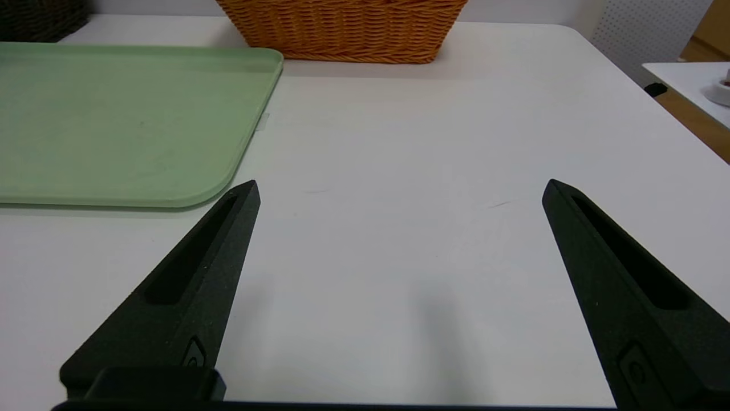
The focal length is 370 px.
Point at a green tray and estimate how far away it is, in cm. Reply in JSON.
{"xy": [130, 117], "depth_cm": 32.9}
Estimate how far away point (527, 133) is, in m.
0.34
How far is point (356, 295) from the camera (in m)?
0.20
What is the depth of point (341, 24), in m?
0.40
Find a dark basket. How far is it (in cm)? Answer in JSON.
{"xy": [36, 20], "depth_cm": 44.6}
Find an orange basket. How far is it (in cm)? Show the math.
Pixel: (340, 30)
Opposite edges: (240, 31), (447, 31)
Apparent span = 447 − 240 = 207 px
True span ≈ 23.7 cm
Depth = focal length × true span ÷ apparent span = 370 × 23.7 ÷ 207 = 42.4 cm
